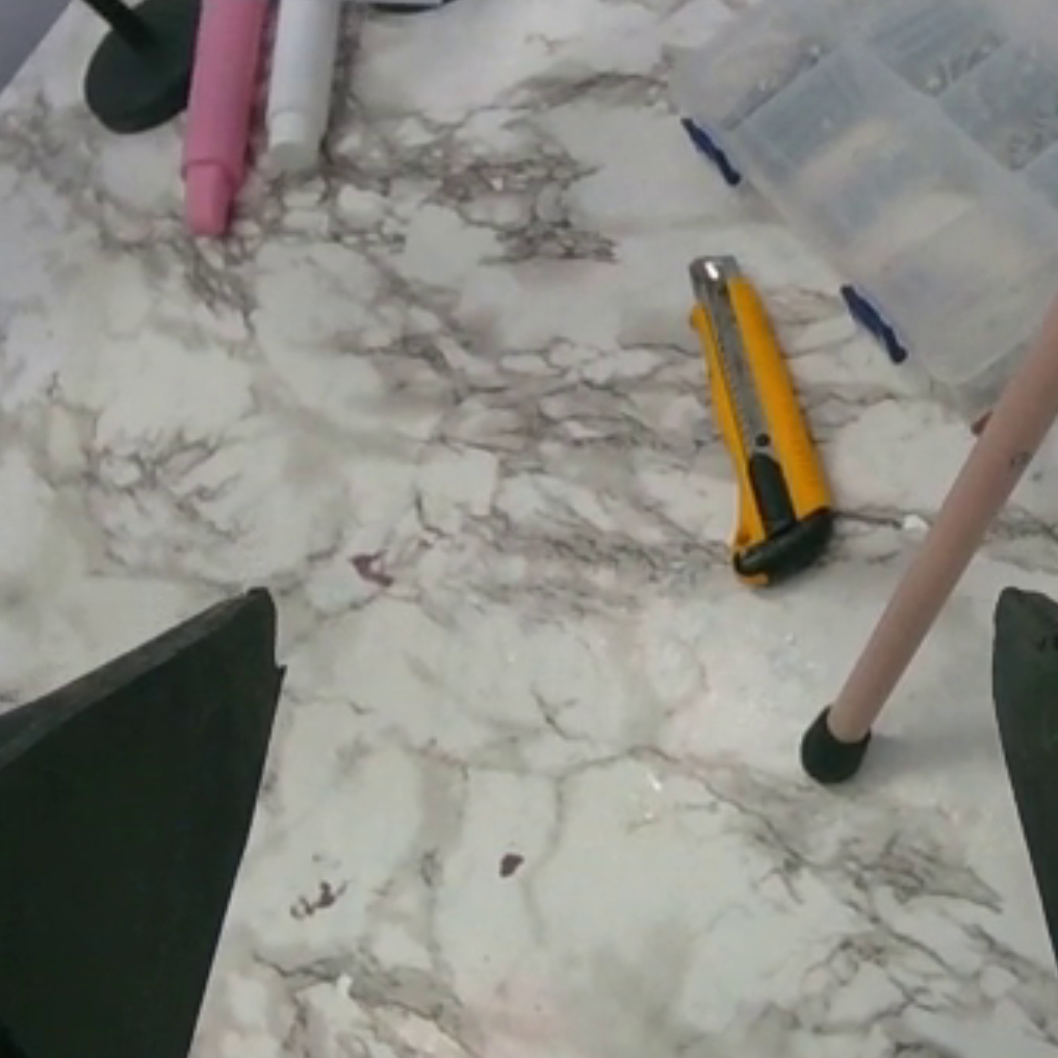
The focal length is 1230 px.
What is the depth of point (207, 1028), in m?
0.46
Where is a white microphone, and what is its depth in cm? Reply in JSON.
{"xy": [304, 73], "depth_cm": 64.4}
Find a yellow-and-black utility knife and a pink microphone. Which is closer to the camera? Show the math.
Yellow-and-black utility knife: pixel (759, 422), depth ~ 45.7 cm
Pink microphone: pixel (226, 95), depth ~ 67.3 cm
Depths: 45.7 < 67.3
Closer: yellow-and-black utility knife
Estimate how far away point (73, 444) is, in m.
0.64
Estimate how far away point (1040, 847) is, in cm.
13.0
